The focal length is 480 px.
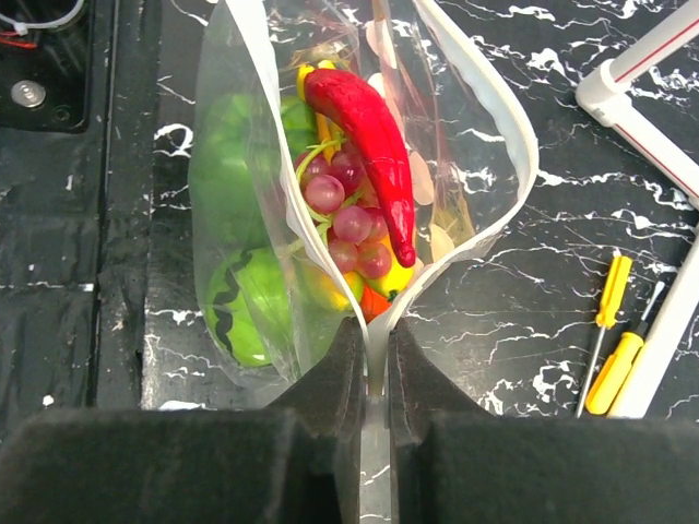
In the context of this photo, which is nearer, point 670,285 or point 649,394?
point 649,394

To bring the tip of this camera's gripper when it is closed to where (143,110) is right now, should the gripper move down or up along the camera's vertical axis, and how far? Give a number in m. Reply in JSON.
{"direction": "up", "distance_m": 0.136}

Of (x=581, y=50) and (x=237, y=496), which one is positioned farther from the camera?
(x=581, y=50)

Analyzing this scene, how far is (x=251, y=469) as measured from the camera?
0.103 ft

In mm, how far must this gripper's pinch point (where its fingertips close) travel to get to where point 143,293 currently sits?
255

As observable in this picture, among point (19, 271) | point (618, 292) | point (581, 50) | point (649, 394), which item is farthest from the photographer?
point (581, 50)

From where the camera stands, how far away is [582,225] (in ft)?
1.425

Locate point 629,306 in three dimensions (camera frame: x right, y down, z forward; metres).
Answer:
(0.267, 0.042, 0.429)

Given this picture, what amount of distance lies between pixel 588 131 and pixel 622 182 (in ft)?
0.202

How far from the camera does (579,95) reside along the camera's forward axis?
0.445 metres

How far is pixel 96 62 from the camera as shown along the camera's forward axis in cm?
37.0

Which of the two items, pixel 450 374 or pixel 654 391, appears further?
pixel 654 391

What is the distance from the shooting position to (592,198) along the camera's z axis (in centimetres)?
44.3

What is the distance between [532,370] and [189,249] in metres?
0.296

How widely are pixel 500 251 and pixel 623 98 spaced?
0.624ft

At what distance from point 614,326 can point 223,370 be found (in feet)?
1.132

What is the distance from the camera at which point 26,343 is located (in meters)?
0.327

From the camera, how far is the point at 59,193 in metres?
0.349

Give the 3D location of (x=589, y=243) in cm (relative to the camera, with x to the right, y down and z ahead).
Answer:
(22.8, -1.7, 43.2)

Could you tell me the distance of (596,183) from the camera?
446 millimetres

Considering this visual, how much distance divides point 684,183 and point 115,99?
51.9cm

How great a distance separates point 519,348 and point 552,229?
116 millimetres

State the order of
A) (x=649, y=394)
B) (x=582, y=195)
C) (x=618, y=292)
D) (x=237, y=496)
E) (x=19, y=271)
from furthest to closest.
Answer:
(x=582, y=195)
(x=618, y=292)
(x=649, y=394)
(x=19, y=271)
(x=237, y=496)

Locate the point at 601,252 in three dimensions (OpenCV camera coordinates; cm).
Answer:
(24.0, -0.9, 43.3)

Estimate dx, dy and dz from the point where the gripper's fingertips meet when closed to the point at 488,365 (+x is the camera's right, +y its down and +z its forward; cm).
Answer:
(10.8, 6.6, 24.1)

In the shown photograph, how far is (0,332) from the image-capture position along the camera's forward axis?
0.325 m

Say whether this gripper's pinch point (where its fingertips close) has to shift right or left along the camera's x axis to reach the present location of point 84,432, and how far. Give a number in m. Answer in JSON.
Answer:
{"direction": "left", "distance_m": 0.027}
